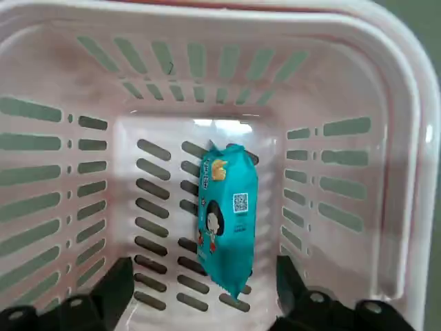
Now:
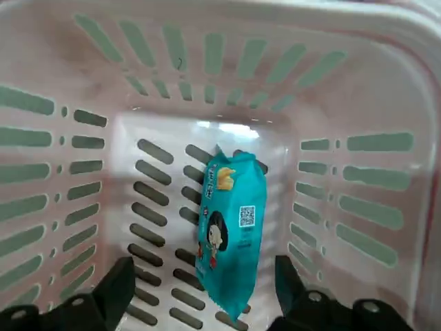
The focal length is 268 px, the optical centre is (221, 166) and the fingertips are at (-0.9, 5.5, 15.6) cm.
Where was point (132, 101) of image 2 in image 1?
[130, 104]
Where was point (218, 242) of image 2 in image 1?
[215, 228]
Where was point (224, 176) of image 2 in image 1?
[218, 167]
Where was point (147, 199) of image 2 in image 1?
[149, 194]
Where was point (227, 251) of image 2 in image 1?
[224, 235]
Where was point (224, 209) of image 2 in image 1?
[219, 198]
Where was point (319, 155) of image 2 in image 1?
[302, 143]
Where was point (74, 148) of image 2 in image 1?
[80, 150]
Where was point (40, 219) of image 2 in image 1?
[56, 214]
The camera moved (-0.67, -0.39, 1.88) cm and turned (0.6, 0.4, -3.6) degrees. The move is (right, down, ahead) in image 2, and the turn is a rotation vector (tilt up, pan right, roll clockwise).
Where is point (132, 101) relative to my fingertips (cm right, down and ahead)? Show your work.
Same point in image 1: (130, 104)
Lens distortion: small
Without the rotation = (130, 104) rotated by (-0.6, -0.4, 3.6) degrees = (132, 101)
Parallax in x = 132 - 132 = 0 px, too small to triangulate
Depth: about 21.2 cm
Right of the camera = (x - centre x) * depth / focal length = (132 - 221) * 21.2 / 268 = -7.0 cm
Down from the camera = (y - centre y) * depth / focal length = (101 - 166) * 21.2 / 268 = -5.1 cm
Offset = (right, down, depth) - fingertips = (-7.0, -5.1, 21.2) - (-0.9, 5.5, 15.6) = (-6.1, -10.6, 5.6) cm
Would the fingertips close on that exact spot? no
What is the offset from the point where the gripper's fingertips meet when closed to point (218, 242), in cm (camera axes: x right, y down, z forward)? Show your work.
Same point in image 1: (215, 228)
Lens distortion: small
Without the rotation = (215, 228) rotated by (-0.6, -0.4, 3.6) degrees = (209, 230)
Parallax in y = 230 - 242 = -12 px
Pixels from centre = 230 - 166 = 64 px
Depth = (focal length * move down - pixels from centre * move ahead) / parallax = (268 * (-0.39) - 64 * 1.88) / (-12) = (-104.52 - 120.32) / (-12) = -224.84 / (-12) = 18.7 cm
Right of the camera = (x - centre x) * depth / focal length = (218 - 221) * 18.7 / 268 = -0.2 cm
Down from the camera = (y - centre y) * depth / focal length = (242 - 166) * 18.7 / 268 = 5.3 cm
Offset = (right, down, depth) - fingertips = (-0.2, 5.3, 18.7) - (-0.9, 5.5, 15.6) = (0.7, -0.2, 3.1) cm
Would the fingertips close on that exact spot? no
